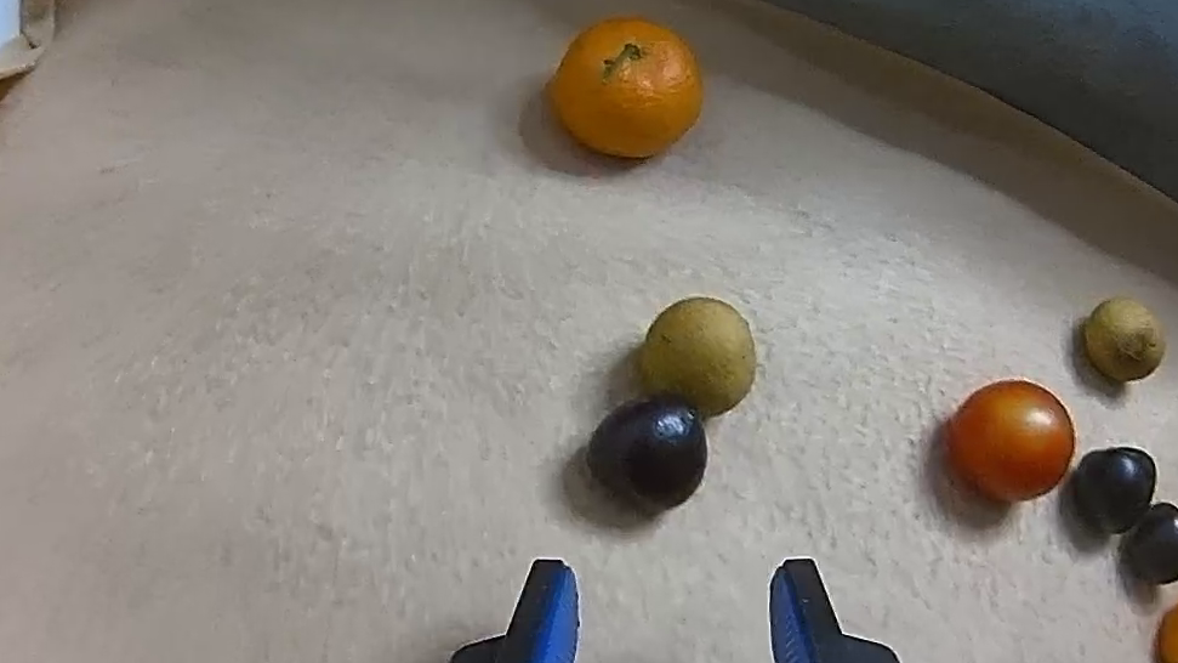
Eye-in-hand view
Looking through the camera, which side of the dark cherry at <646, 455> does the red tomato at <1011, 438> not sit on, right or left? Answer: Left
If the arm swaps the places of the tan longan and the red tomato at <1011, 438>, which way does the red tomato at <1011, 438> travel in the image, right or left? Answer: Left
